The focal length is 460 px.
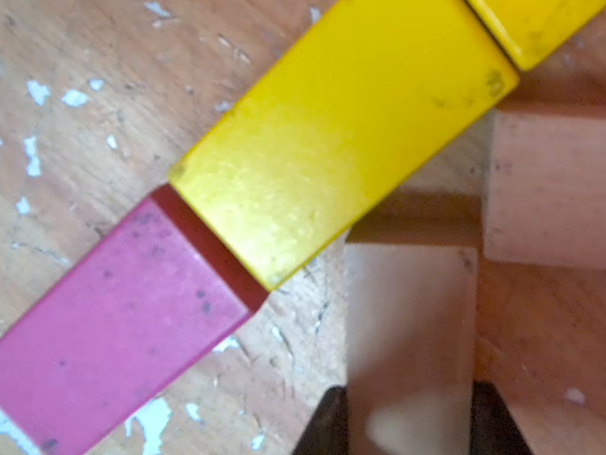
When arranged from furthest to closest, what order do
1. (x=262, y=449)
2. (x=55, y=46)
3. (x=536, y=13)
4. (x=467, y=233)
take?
(x=262, y=449), (x=55, y=46), (x=467, y=233), (x=536, y=13)

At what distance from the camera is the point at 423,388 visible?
0.090m

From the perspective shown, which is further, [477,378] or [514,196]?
[477,378]

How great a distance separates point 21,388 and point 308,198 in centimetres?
7.4

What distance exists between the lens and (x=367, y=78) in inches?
2.78

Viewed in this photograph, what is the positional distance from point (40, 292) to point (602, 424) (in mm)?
132

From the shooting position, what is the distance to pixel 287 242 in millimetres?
86

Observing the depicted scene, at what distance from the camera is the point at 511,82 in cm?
6.4

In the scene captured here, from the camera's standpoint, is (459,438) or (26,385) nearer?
(459,438)

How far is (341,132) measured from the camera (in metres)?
0.075

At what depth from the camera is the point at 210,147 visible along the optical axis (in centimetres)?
8.3

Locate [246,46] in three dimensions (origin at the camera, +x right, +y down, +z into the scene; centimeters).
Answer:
(-1.1, -3.3, 9.0)

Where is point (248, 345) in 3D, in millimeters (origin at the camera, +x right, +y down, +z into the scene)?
(-11, 24, 115)

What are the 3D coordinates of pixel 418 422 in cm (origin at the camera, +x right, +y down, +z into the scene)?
(2.3, 3.5, 9.2)

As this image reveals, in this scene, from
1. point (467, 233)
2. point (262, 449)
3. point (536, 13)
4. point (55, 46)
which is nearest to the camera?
point (536, 13)

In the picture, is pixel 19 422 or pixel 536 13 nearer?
pixel 536 13

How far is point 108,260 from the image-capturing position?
9.7 centimetres

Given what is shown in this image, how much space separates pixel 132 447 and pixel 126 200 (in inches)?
2.44

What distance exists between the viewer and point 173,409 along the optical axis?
0.422 ft

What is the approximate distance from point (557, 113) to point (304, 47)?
4.2 cm

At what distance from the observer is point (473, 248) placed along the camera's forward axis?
3.05 inches

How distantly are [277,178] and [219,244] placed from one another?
1.8cm

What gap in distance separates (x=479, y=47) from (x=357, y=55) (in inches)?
0.77
